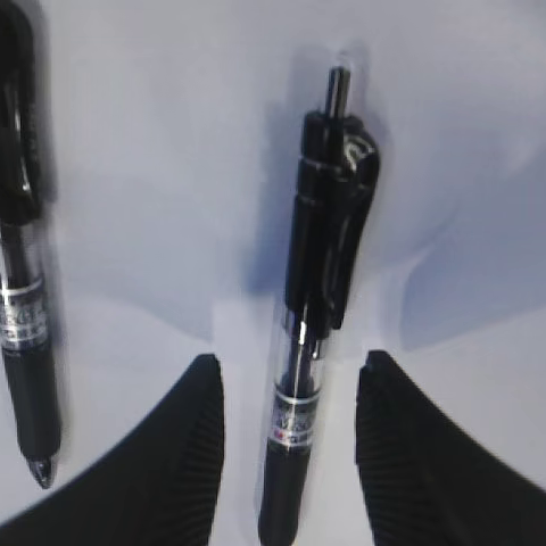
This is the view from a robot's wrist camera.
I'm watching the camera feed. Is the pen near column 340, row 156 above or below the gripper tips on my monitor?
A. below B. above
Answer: B.
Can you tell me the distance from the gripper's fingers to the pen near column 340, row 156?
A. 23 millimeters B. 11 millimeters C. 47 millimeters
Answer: C.
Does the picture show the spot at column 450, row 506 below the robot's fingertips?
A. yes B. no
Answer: A.
